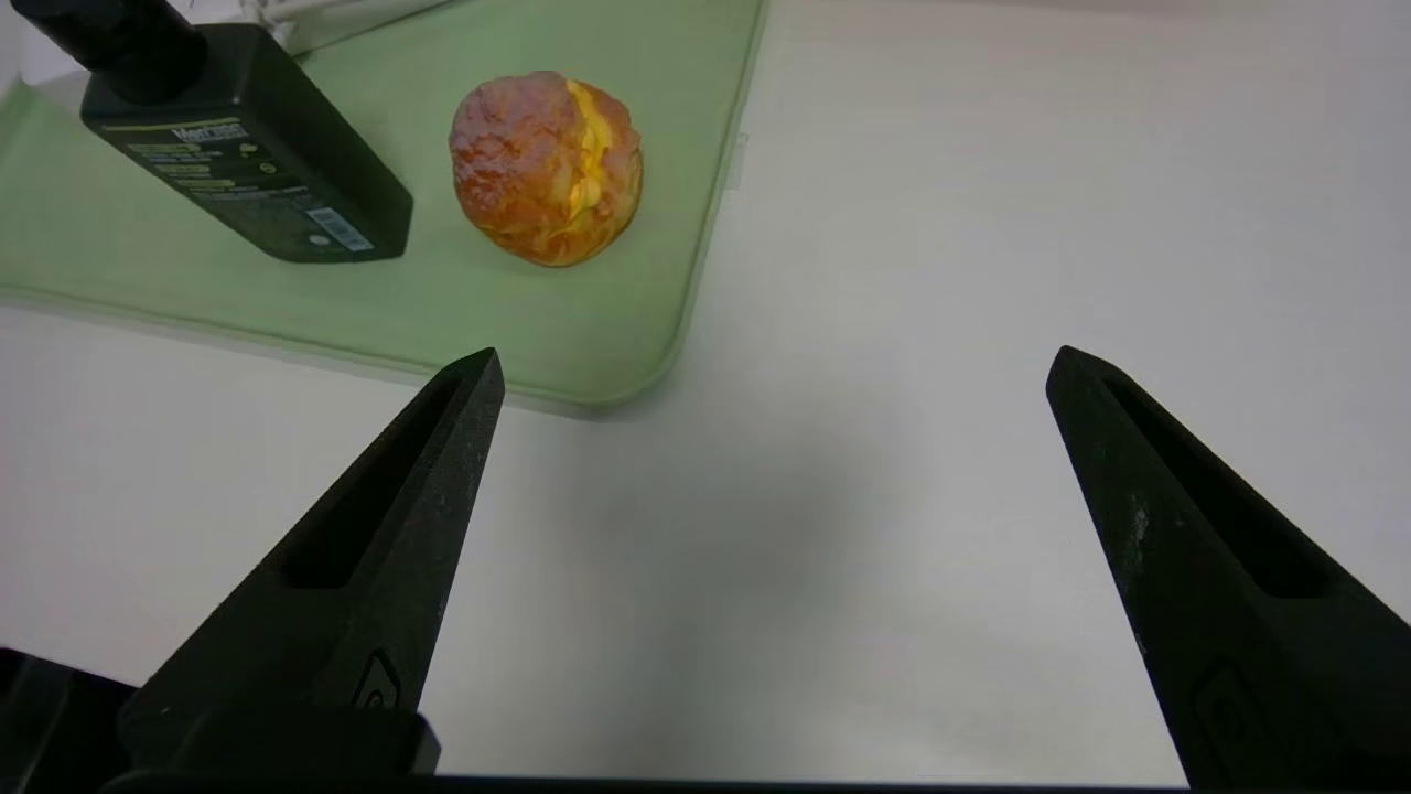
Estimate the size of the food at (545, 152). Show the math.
Real size ≈ 7.3 cm
Edge pixels: (536, 72), (560, 265)
Size in the image = √((560 - 536)² + (265 - 72)²) = 194 px
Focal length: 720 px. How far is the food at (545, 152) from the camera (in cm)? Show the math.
Distance from the camera = focal length × real size / size in the image = 720 × 7.3 / 194 = 27.1 cm
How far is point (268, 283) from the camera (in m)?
0.32
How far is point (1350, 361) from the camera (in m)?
0.26
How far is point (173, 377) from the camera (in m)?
0.32
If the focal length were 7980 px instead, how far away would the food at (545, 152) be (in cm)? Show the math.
Distance from the camera = focal length × real size / size in the image = 7980 × 7.3 / 194 = 300.3 cm
